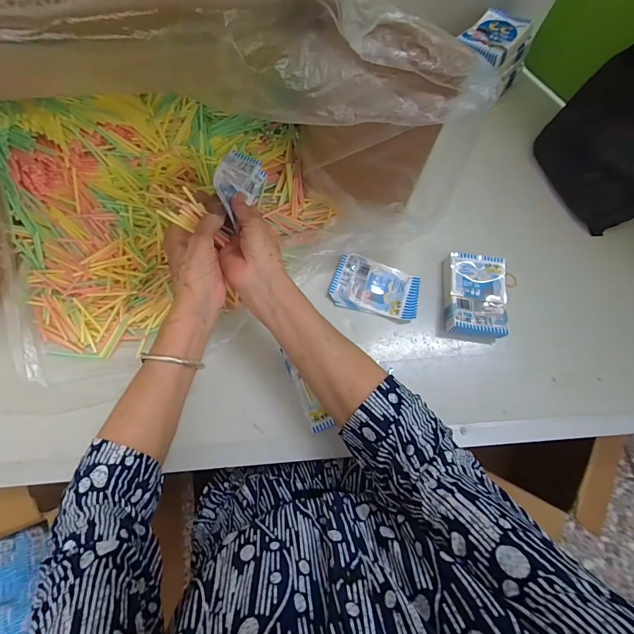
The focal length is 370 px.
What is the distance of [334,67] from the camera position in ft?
0.907

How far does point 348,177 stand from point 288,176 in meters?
0.099

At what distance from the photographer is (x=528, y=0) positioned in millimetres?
510

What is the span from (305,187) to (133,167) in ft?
0.757

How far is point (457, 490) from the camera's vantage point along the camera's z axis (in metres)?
0.288

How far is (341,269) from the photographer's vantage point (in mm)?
493

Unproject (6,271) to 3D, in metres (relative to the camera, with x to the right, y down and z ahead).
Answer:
(-0.360, -0.053, 0.403)

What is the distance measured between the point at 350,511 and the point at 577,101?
604 mm

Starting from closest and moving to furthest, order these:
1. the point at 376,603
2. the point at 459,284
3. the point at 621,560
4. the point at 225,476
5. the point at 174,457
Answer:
the point at 376,603 → the point at 174,457 → the point at 459,284 → the point at 225,476 → the point at 621,560

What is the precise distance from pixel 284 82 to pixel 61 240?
350 millimetres

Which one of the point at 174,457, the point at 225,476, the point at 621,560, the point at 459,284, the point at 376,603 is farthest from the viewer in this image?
the point at 621,560

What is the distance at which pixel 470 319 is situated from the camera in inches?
18.17

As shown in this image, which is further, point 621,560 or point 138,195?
point 621,560

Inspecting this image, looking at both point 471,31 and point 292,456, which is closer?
point 292,456

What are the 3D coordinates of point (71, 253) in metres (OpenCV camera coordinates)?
(-0.310, -0.080, 0.440)

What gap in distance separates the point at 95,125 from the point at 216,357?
0.332 m

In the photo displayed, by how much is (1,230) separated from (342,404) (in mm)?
430

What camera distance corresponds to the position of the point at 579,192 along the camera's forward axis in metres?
0.542

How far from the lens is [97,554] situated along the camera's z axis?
10.88 inches

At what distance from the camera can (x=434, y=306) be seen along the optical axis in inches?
19.91

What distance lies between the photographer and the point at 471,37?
502 millimetres

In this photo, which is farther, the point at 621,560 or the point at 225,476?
the point at 621,560

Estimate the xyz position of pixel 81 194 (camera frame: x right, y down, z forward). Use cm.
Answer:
(-30.1, -15.7, 44.1)
